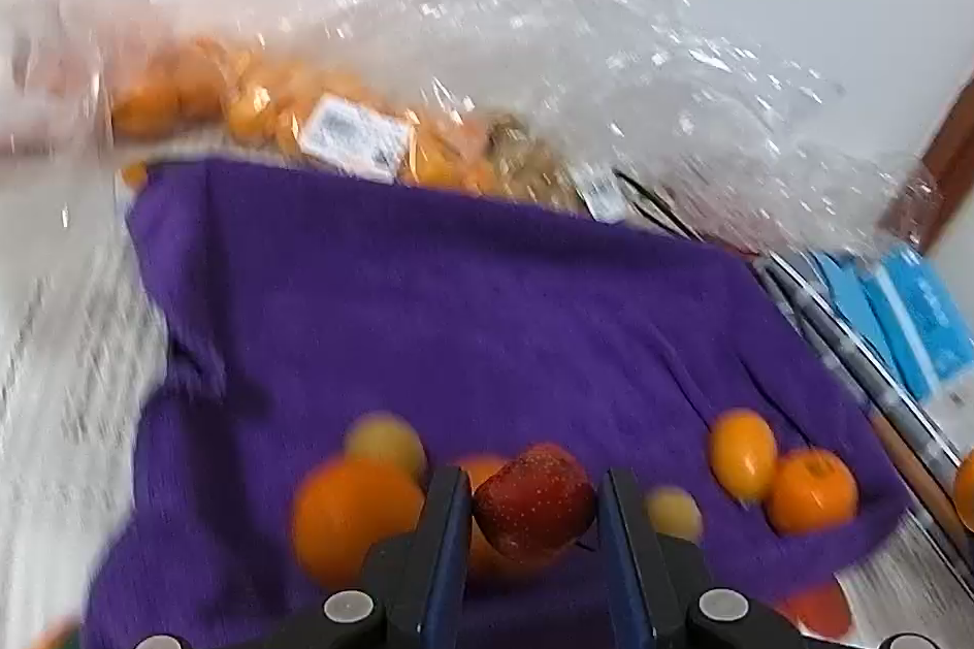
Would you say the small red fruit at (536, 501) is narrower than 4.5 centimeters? yes
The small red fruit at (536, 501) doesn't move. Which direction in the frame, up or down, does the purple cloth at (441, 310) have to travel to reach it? down
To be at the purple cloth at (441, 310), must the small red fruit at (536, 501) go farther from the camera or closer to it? farther
